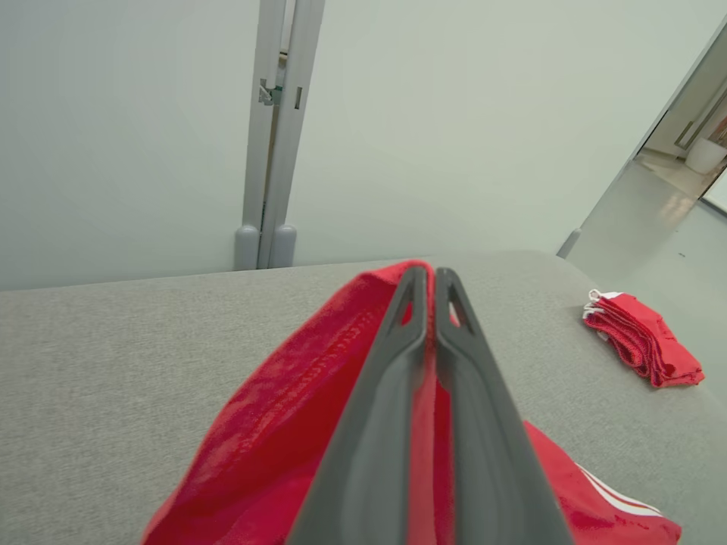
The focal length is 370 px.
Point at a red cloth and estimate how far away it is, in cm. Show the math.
Position in the image: (635, 330)
Endpoints: (597, 292), (686, 384)
Span in the image = √((686 - 597)² + (384 - 292)²) = 128 px
Actual span ≈ 18.0 cm
Depth = focal length × actual span / span in the image = 370 × 18.0 / 128 = 52.0 cm
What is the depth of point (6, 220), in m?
0.490
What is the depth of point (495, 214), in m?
1.009
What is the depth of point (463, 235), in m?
1.007
